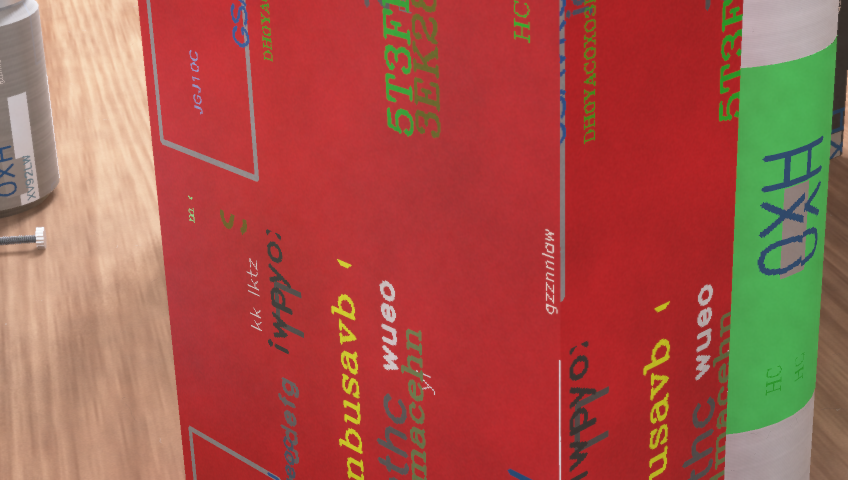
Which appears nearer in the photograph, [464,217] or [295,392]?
[464,217]

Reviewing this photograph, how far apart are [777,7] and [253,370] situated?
0.173 m

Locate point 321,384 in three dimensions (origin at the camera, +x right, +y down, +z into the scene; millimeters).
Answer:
(-27, 38, 459)

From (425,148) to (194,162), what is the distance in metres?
0.098

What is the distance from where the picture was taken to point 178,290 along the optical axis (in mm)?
500

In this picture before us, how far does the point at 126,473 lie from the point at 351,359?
0.153 m

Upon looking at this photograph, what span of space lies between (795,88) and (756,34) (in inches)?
0.84

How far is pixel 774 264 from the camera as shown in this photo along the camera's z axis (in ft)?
1.582

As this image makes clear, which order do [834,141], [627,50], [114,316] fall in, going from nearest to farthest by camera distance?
1. [627,50]
2. [114,316]
3. [834,141]

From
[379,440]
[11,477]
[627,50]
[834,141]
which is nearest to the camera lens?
[627,50]

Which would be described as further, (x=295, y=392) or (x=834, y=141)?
(x=834, y=141)

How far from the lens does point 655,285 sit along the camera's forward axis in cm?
40.2

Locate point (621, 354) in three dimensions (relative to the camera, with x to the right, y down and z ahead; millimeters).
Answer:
(46, 26, 400)

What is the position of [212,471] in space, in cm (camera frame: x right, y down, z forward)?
(-6.3, 6.9, 51.6)

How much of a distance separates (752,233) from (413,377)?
4.34 inches

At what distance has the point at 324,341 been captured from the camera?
1.483ft

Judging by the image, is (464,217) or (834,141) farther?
(834,141)

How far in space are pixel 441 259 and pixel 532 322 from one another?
0.030 m

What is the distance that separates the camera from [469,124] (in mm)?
385

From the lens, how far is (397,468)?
444mm

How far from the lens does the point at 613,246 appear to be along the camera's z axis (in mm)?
387

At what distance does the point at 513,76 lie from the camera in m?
0.370

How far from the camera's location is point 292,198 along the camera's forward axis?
1.457ft
